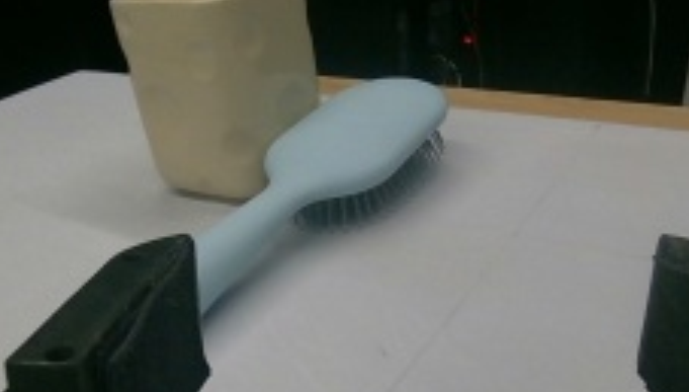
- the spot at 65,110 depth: 562mm
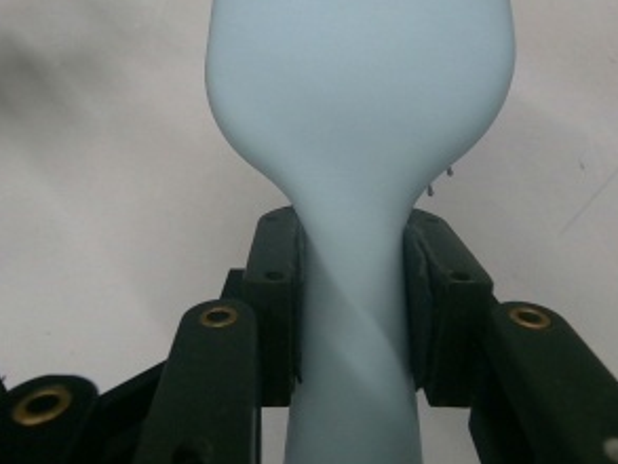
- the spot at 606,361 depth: 164mm
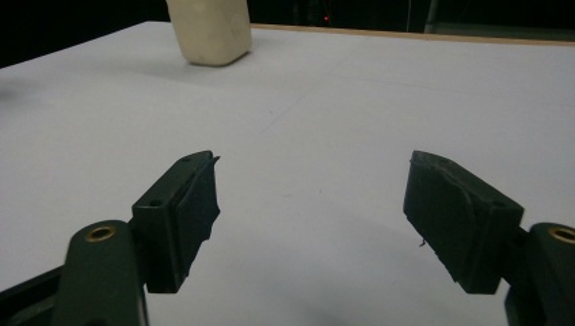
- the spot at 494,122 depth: 228mm
